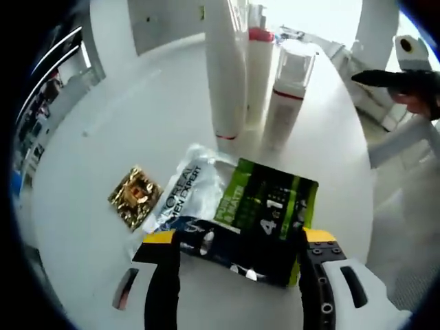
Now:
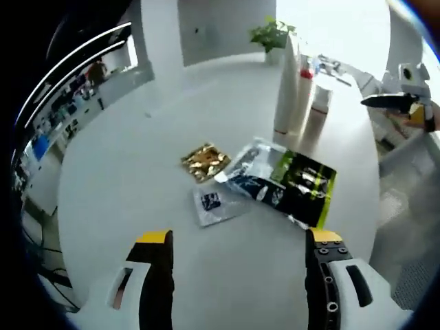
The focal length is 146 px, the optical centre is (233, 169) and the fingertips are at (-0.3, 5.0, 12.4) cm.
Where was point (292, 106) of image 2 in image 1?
[239, 92]
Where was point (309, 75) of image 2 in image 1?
[266, 35]
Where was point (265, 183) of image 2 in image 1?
[210, 226]
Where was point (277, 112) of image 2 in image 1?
[214, 105]
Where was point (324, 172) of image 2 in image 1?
[299, 189]
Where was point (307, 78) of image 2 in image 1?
[264, 41]
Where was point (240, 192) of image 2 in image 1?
[178, 246]
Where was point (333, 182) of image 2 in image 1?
[313, 202]
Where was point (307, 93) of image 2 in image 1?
[266, 65]
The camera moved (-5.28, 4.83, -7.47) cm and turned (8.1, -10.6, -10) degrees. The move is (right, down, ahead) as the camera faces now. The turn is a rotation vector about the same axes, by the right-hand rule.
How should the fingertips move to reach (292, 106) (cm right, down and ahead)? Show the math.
In image 1: (239, 92)
Lens distortion: too large to triangulate
Depth by eye ≈ 17.8 cm
Right of the camera ≈ 8.1 cm
Down from the camera ≈ -8.6 cm
Offset = (right, down, depth) - fingertips = (8.1, -8.6, 17.8) - (-0.3, 5.0, 12.4) = (8.4, -13.6, 5.4) cm
Between the fingers? no
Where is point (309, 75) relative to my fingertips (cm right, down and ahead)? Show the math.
In image 1: (266, 35)
Lens distortion: too large to triangulate
Depth by eye ≈ 16.7 cm
Right of the camera ≈ 11.5 cm
Down from the camera ≈ -14.3 cm
Offset = (right, down, depth) - fingertips = (11.5, -14.3, 16.7) - (-0.3, 5.0, 12.4) = (11.8, -19.3, 4.3) cm
Between the fingers? no
